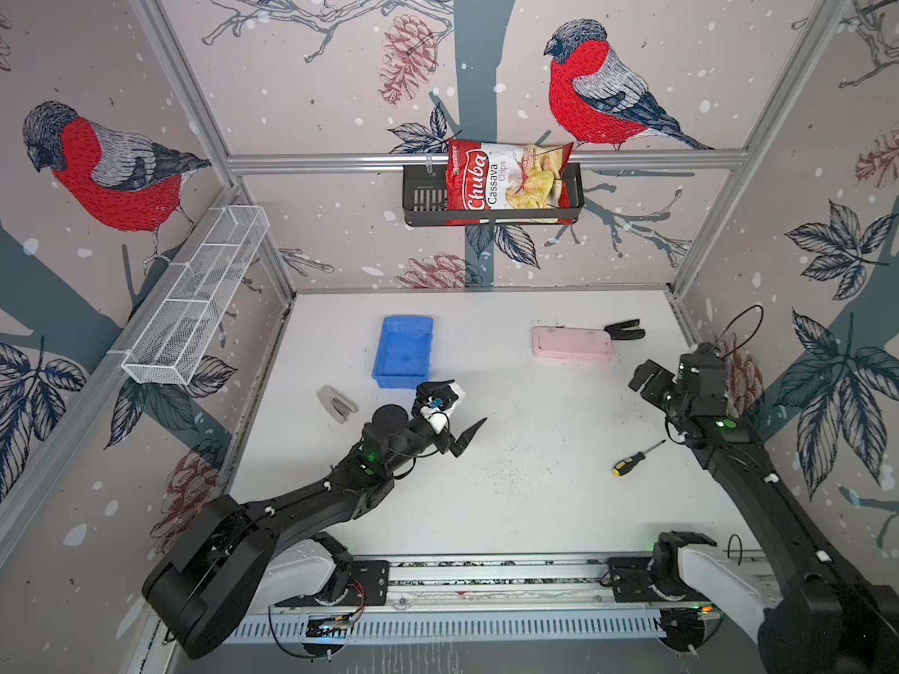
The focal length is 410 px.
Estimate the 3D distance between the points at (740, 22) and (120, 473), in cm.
136.8
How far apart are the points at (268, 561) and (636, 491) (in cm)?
72.1
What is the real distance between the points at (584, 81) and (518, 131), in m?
0.162
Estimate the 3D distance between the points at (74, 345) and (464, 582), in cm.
77.4
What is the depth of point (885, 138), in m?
0.640
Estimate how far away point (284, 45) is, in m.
0.794
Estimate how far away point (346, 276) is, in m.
1.230
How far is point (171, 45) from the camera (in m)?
0.757
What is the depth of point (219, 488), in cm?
91.0
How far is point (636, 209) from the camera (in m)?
1.074
